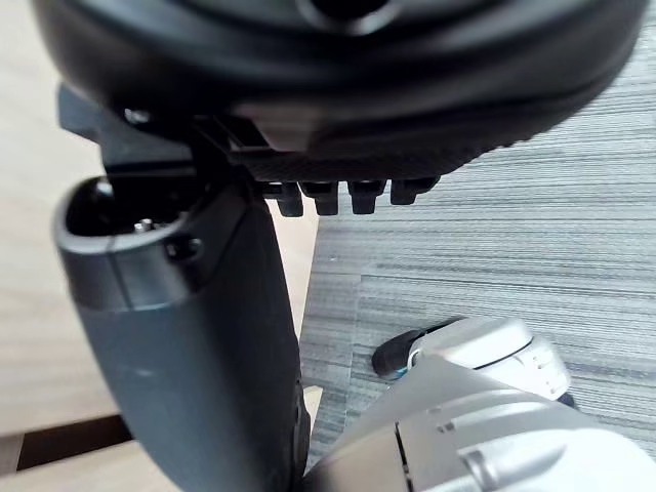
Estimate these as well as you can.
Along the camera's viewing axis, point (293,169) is 2.8 in out.
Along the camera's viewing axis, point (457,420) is 3.8 in out.
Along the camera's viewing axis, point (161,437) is 2.2 in out.
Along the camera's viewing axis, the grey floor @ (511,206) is 21.7 in out.
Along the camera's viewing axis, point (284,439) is 2.8 in out.
